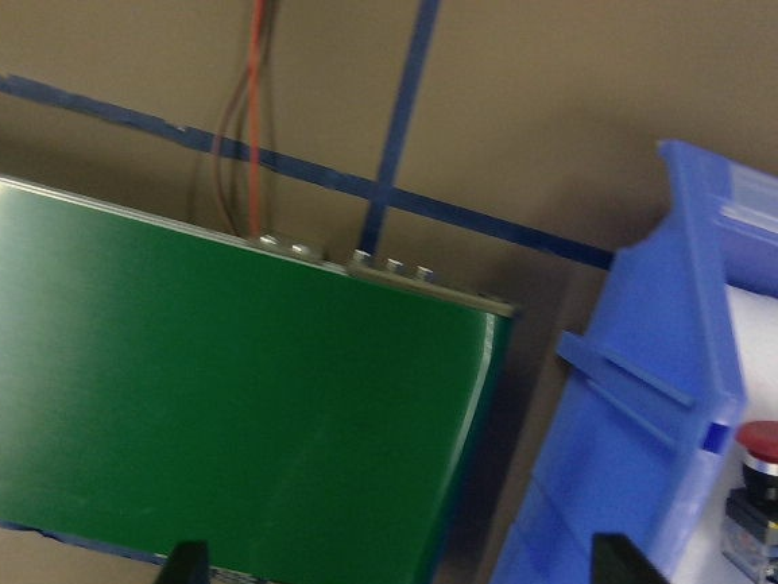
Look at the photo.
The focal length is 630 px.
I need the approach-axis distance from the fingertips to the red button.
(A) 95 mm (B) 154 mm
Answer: B
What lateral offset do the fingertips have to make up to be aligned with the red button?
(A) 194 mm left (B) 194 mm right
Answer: B
